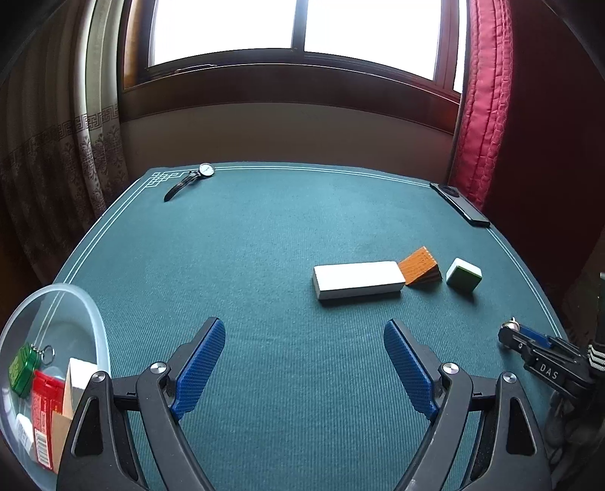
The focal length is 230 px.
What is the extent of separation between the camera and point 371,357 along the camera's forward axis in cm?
17.3

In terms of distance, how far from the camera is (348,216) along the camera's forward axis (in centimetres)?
32.7

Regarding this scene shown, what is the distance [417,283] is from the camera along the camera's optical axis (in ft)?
0.779

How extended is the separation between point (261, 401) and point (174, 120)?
28.36 inches

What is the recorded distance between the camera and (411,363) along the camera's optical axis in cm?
7.6

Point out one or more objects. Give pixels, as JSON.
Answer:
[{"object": "clear plastic bowl", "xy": [96, 321]}, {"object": "red container", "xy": [45, 416]}, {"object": "green keychain", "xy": [23, 368]}]

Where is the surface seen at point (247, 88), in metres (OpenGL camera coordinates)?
(-0.147, 0.447, -0.492)

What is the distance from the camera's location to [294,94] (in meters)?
0.511

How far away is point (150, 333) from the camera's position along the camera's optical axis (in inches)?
6.56

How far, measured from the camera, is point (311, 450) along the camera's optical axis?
0.116 meters

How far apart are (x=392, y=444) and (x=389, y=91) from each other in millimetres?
732

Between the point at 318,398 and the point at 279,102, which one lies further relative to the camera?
the point at 279,102

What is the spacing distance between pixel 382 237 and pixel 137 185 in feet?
1.561

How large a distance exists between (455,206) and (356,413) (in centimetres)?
45.1

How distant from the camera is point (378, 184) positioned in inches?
16.92

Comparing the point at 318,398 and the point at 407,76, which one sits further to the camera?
the point at 407,76

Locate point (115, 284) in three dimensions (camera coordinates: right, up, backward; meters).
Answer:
(-0.211, -0.032, -0.199)

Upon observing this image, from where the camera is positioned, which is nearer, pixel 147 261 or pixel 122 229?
pixel 147 261
